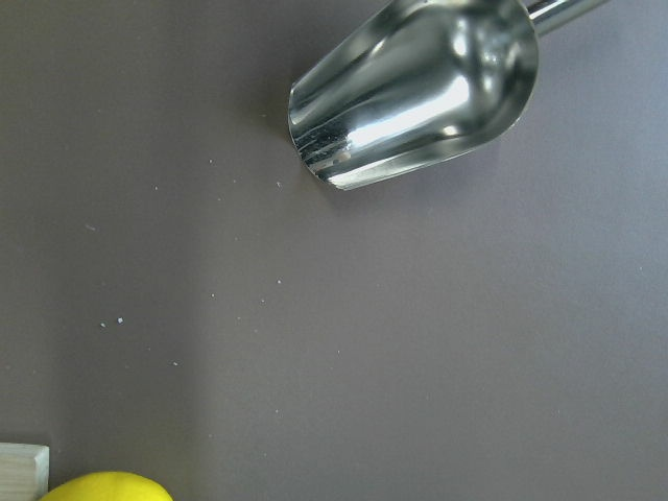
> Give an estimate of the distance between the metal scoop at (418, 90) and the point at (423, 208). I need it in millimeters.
82
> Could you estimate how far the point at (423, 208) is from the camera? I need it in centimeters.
31.8
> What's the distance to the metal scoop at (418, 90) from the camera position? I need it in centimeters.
26.4
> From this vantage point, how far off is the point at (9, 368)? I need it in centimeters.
30.1
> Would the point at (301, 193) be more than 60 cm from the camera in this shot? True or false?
false
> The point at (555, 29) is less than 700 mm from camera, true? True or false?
true
